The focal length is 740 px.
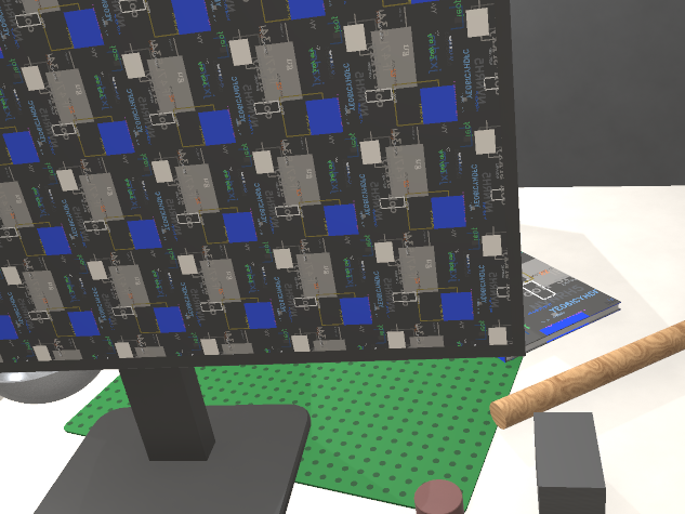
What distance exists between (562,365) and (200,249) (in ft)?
1.247

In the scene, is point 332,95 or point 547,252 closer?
point 332,95

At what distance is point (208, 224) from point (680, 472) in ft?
1.342

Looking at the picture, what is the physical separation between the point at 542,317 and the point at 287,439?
301mm

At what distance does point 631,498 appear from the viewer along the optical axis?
559 millimetres

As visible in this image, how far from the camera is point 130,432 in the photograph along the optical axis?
0.703 m

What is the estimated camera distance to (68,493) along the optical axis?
638 mm

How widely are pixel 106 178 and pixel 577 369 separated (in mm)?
433

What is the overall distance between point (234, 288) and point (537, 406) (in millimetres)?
286

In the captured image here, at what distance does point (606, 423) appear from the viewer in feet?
2.085

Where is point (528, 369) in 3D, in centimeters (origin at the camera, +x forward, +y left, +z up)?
(71.9, -18.1, -11.0)

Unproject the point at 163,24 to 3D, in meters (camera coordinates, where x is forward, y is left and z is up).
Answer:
(0.466, 0.113, 0.147)

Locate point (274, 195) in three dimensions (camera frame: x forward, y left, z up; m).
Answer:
(0.509, 0.047, 0.043)

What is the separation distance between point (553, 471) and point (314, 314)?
0.203 m

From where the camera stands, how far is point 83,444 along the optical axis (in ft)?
2.287

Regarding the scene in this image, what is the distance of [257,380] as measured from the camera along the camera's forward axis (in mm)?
766

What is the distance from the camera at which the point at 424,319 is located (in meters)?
0.537

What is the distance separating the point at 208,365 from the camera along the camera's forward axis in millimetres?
588

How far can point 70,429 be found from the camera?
2.422 ft
